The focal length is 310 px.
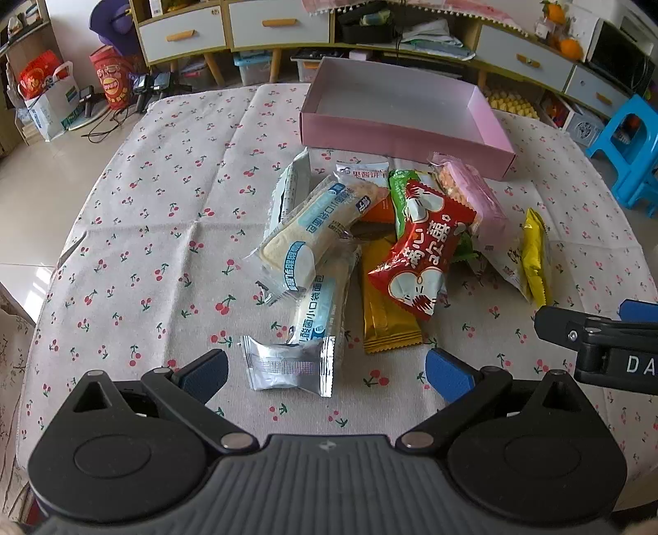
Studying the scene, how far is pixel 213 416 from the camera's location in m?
0.07

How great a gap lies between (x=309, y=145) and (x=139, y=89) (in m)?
1.19

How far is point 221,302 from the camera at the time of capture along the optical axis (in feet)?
0.77

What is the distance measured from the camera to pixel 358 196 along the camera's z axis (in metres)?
0.23

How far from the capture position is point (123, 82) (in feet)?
3.09

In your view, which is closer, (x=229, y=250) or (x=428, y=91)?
(x=229, y=250)

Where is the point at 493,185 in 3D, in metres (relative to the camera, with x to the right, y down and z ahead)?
(0.199, -0.113, 0.315)

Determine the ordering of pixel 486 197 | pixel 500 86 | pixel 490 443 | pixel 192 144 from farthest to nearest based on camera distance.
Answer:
pixel 500 86 → pixel 192 144 → pixel 486 197 → pixel 490 443

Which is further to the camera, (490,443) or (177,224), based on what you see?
(177,224)

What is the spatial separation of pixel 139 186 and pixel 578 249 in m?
0.53

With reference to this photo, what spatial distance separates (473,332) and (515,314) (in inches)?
1.96

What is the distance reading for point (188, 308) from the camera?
0.23 meters

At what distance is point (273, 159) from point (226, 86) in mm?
1068

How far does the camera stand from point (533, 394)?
0.07 metres

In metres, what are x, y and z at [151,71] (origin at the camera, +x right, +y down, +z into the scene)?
(-0.747, -0.888, 0.917)

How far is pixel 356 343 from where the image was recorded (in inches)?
8.55

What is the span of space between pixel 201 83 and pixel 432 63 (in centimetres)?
94.7

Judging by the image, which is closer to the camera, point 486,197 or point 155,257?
point 486,197

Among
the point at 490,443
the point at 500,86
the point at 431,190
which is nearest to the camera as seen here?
the point at 490,443

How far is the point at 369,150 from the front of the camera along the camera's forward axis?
1.053 ft

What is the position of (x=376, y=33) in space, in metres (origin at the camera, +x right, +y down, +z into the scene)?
(0.174, -0.862, 0.806)

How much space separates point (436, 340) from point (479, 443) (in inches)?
6.83

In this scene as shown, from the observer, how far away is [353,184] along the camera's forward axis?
23.9 cm
